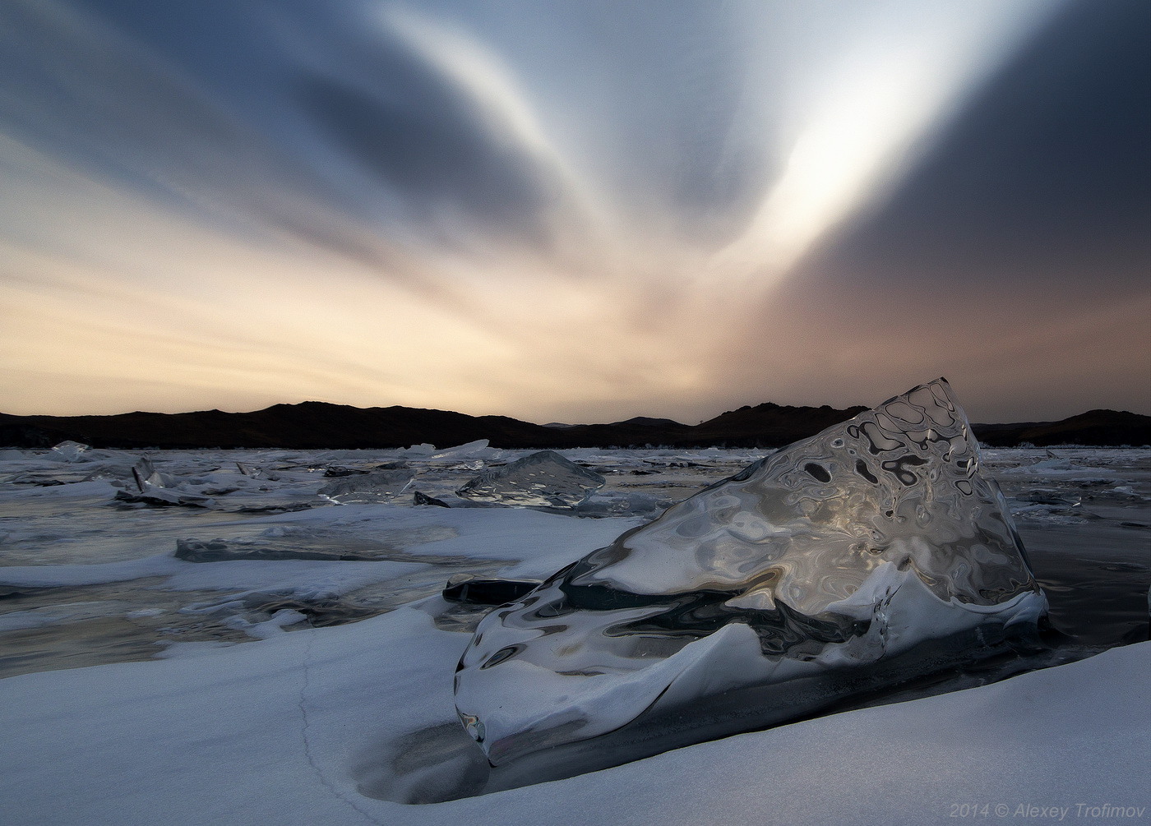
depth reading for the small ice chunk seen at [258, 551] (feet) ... 6.3
